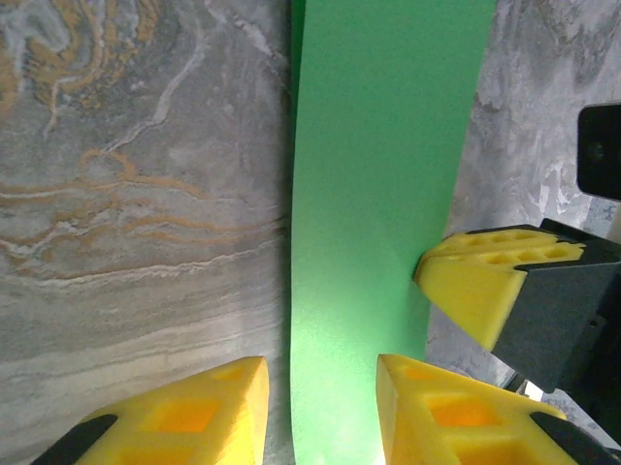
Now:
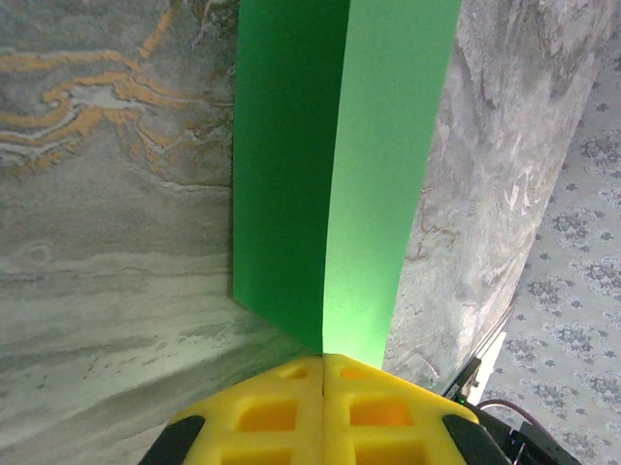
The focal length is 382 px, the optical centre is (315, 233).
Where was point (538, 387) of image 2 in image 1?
hidden
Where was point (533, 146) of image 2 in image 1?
[560, 140]
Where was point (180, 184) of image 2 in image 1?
[67, 279]
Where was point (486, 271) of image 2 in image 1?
hidden
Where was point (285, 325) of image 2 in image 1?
moved
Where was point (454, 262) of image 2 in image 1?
hidden
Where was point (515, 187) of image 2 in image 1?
[543, 187]
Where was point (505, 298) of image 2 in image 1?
hidden
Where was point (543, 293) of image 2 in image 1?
hidden
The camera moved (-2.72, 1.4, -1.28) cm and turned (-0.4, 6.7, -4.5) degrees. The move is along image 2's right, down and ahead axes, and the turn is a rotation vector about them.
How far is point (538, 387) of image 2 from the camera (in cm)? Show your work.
Match in image 1: hidden, so can't triangulate
Depth ~ 65.5 cm
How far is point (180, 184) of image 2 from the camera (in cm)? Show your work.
Match in image 1: (67, 279)
Lens distortion: small
With the camera's turn undone = (67, 279) rotated by (0.4, -6.7, 4.5) degrees = (-5, 257)
Disparity in x = -5 - 180 = -185 px
Pixels from centre = -5 - 315 = -320 px
Depth = (focal length * move right - pixels from centre * move ahead) / disparity = (382 * (-2.72) - (-320) * (-1.28)) / (-185) = (-1039.04 - 409.6) / (-185) = -1448.64 / (-185) = 7.8 cm
